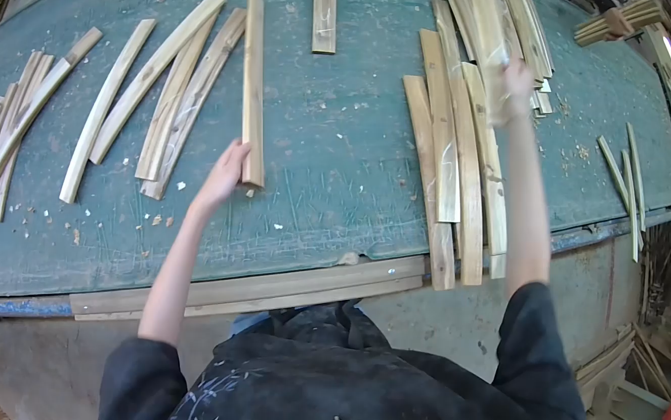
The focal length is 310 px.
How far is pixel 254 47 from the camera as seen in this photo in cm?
47.3

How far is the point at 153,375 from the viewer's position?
0.223 meters

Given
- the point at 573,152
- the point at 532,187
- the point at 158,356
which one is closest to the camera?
the point at 158,356

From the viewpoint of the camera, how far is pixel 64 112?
0.456 metres

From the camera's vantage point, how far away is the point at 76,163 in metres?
0.437

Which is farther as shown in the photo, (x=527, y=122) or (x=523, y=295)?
(x=527, y=122)

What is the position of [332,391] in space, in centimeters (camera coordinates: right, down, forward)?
(0.1, 13.1, 19.9)

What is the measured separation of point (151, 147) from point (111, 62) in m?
0.254

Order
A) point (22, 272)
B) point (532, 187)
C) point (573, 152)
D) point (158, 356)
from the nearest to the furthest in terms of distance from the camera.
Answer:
point (158, 356) < point (532, 187) < point (22, 272) < point (573, 152)

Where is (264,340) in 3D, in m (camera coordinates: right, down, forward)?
(-0.077, 0.144, 0.316)

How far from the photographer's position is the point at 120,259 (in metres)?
0.451

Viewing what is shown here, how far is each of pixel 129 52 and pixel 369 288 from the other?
0.674 meters

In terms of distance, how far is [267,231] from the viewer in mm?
512

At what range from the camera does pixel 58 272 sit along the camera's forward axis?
16.28 inches

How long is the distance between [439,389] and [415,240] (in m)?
0.354

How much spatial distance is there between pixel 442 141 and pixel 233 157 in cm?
37.1

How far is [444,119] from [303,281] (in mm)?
400

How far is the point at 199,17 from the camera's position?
1.633 feet

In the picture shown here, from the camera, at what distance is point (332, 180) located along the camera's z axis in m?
0.551

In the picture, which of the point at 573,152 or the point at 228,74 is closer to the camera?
the point at 228,74

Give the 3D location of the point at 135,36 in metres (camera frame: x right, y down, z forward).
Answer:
(-0.399, -0.380, 0.477)

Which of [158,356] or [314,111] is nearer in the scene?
[158,356]

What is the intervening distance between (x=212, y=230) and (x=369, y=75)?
0.418 m
